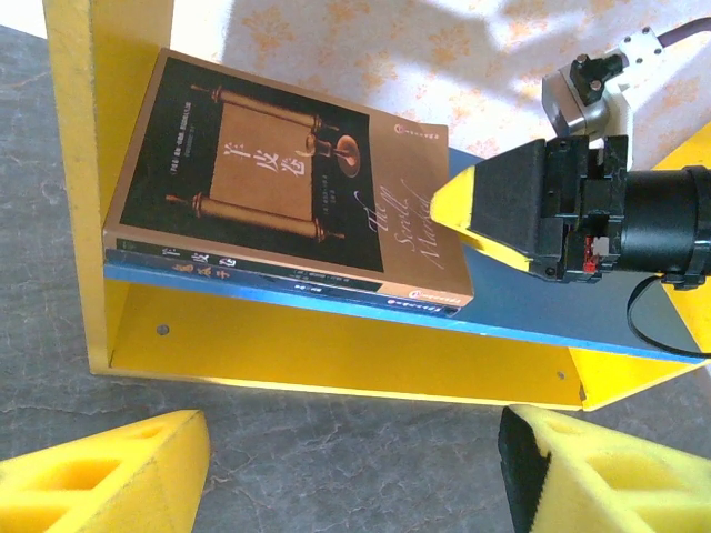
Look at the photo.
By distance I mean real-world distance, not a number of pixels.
dist pixel (569, 264) to pixel (54, 139): 0.461 m.
pixel (312, 104) distance to camera: 0.304 m.
pixel (569, 263) ↔ pixel (146, 134) distance: 0.240 m.
